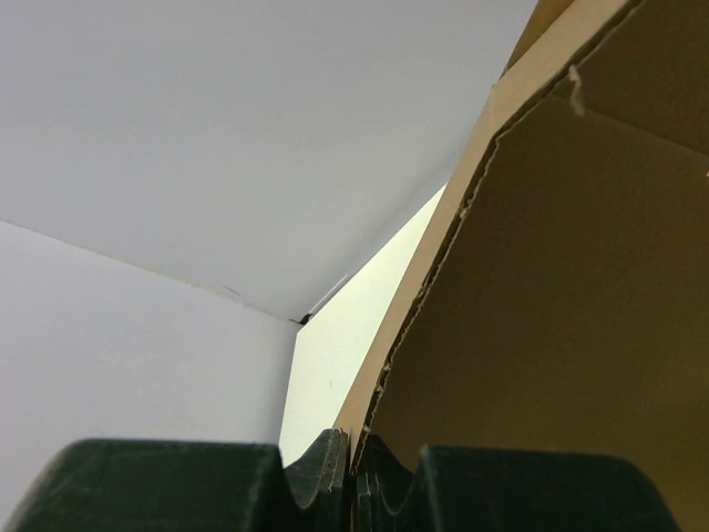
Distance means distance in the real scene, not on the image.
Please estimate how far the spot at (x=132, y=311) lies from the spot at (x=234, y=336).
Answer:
That's roughly 19.2 cm.
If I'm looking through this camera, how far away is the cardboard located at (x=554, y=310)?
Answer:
That's 14.4 cm.
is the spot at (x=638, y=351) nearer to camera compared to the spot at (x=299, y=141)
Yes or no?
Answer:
yes
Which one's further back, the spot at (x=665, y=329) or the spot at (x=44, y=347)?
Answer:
The spot at (x=44, y=347), it's more distant.
